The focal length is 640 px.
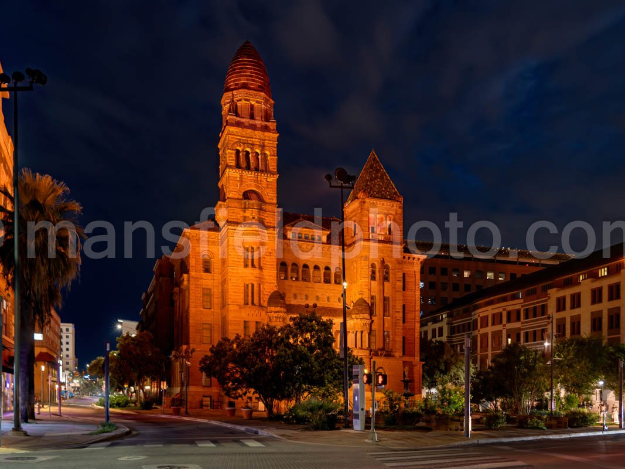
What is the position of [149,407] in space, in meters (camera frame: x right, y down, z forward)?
(-18.59, 19.69, 73.27)

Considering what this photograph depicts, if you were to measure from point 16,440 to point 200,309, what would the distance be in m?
53.0

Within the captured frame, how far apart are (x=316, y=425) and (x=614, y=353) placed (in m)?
37.0

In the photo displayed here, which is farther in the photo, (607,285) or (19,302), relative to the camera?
(607,285)

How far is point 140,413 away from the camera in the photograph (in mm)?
62796

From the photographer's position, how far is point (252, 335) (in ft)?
169

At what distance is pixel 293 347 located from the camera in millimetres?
47267

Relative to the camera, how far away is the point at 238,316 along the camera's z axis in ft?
245

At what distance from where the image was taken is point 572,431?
3452 centimetres

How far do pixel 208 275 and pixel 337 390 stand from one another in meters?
35.6

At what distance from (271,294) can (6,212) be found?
46.2 metres

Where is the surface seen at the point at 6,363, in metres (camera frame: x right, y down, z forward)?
(-21.23, 8.95, 44.37)

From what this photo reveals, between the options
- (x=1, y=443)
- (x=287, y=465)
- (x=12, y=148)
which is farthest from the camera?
(x=12, y=148)

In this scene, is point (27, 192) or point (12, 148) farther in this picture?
point (12, 148)

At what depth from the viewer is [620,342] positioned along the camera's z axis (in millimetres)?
64447

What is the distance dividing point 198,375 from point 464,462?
2353 inches

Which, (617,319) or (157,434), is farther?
(617,319)

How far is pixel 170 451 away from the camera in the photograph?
72.2ft

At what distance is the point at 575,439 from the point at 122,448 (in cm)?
2008

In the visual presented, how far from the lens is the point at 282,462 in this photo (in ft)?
62.0

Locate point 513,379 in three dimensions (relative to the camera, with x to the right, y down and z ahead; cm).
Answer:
(1553, 1113, 4985)

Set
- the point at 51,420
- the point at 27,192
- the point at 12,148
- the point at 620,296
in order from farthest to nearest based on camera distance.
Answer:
1. the point at 620,296
2. the point at 12,148
3. the point at 51,420
4. the point at 27,192

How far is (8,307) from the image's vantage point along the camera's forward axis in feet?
151
